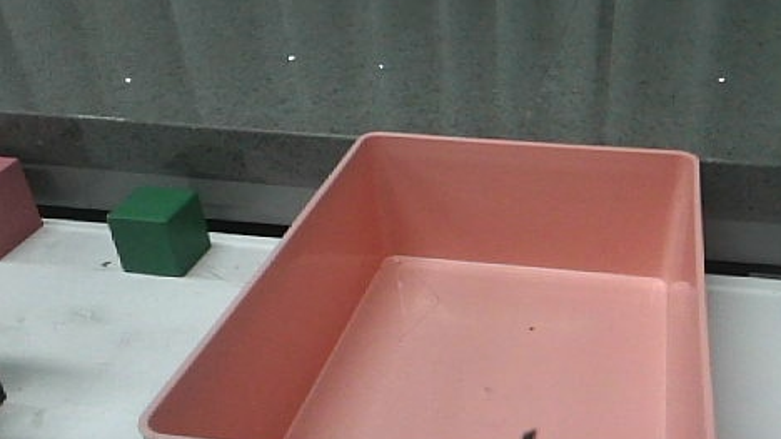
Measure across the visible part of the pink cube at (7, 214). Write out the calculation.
Physical size ≈ 7.4 cm
Opposite edges: (7, 157), (7, 252)
Apparent size = 252 - 157 = 95 px
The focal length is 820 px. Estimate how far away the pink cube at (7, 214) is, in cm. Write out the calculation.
Depth = focal length × physical size / apparent size = 820 × 7.4 / 95 = 63.9 cm
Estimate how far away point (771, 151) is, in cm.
58.8
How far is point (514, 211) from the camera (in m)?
0.599
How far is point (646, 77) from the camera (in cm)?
71.4
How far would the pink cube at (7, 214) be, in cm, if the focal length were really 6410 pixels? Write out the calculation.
Depth = focal length × physical size / apparent size = 6410 × 7.4 / 95 = 499.3 cm
